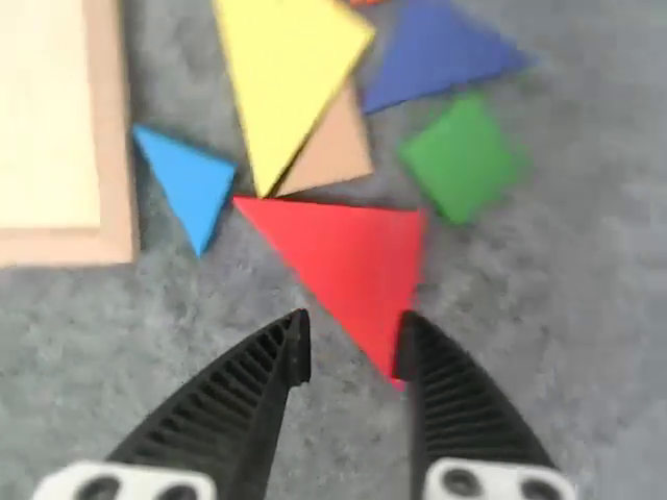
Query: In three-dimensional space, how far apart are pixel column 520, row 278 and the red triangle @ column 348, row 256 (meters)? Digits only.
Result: 0.074
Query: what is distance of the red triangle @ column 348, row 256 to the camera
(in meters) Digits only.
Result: 0.184
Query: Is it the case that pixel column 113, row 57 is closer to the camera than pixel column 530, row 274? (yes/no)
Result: yes
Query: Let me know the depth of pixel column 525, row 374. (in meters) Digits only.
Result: 0.204
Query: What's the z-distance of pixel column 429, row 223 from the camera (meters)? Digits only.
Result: 0.189
